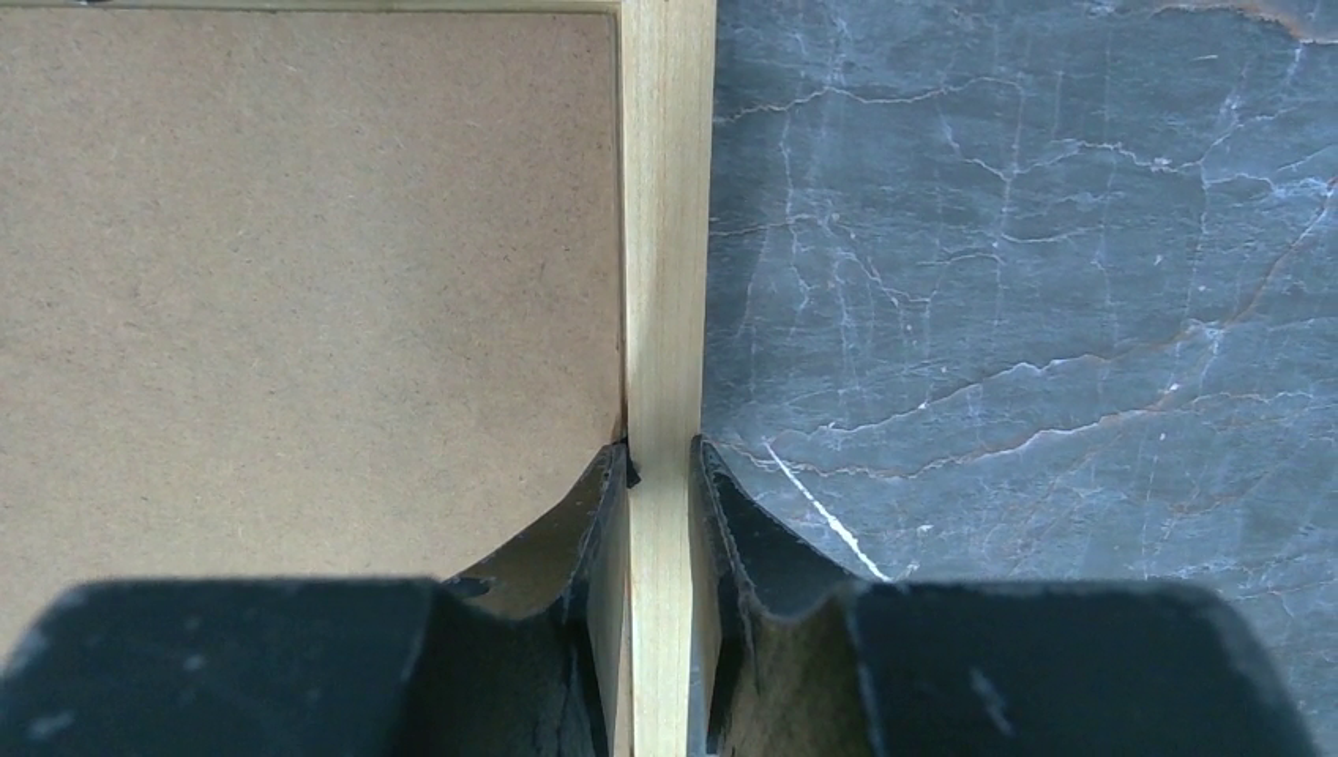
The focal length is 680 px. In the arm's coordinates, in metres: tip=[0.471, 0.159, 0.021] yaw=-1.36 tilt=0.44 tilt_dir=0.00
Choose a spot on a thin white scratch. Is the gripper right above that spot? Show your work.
Thin white scratch: at (838, 527)
Going straight down, the gripper lands at: (657, 453)
Gap right in the picture ≈ 0.049 m
Gap up in the picture ≈ -0.033 m
Picture right, in the arm's axes = (cos(yaw), sin(yaw)) = (cos(-1.36), sin(-1.36)) = (0.209, -0.978)
Picture up, in the arm's axes = (-sin(yaw), cos(yaw)) = (0.978, 0.209)
Move = gap right × picture right + gap up × picture up = 0.049 × (0.209, -0.978) + (-0.033) × (0.978, 0.209) = (-0.022, -0.055) m
Goal = tip + move = (0.471, 0.159) + (-0.022, -0.055) = (0.449, 0.104) m
Length of the move = √((-0.022)² + (-0.055)²) = 0.059 m
Lined up (within 0.02 m)? 0.059 ≥ 0.02, so no
